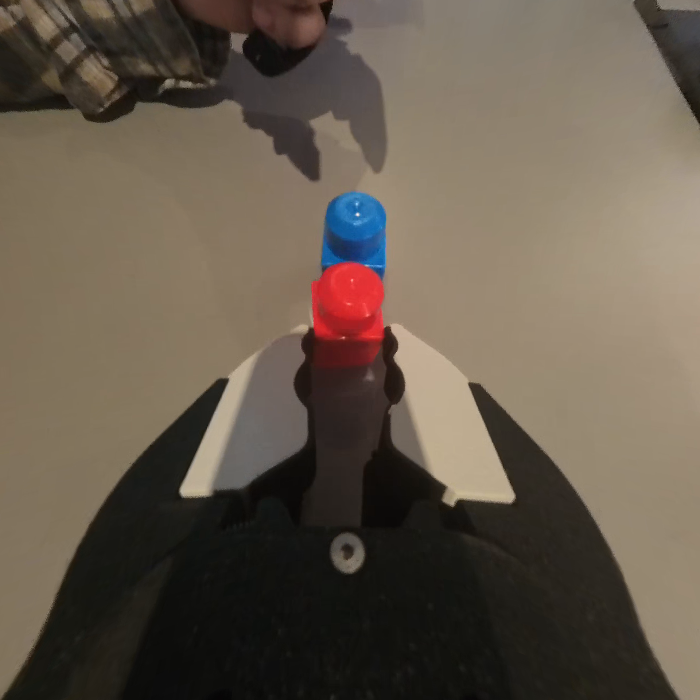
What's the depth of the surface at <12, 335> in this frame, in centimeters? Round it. 16 cm
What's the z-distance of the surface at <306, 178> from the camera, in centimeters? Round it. 21 cm
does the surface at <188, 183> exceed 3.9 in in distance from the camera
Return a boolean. True
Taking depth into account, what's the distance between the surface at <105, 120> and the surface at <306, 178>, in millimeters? 160 mm
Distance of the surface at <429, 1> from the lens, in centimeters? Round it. 28 cm
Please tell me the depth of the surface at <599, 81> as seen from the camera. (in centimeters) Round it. 25 cm
